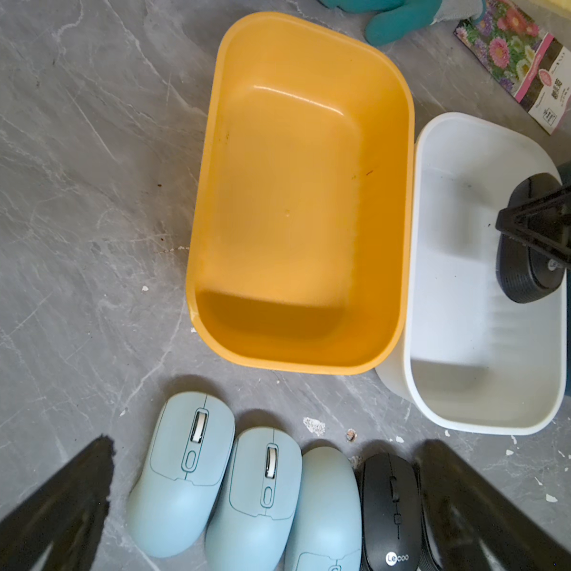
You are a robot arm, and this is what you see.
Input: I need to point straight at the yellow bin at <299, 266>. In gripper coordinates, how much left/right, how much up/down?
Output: 3.4 cm to the right, 3.5 cm down.
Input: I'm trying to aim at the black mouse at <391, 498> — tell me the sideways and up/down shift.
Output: 10.7 cm to the right, 18.6 cm down.
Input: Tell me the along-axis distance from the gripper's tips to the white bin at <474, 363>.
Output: 19.0 cm.
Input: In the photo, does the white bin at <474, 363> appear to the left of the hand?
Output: No.
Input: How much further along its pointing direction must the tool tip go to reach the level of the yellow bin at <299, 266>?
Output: 19.9 cm.
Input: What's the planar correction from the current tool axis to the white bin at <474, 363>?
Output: 21.5 cm to the right, 13.2 cm down.
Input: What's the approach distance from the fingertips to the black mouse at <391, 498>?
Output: 9.7 cm.
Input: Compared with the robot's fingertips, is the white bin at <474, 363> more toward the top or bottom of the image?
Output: Top.
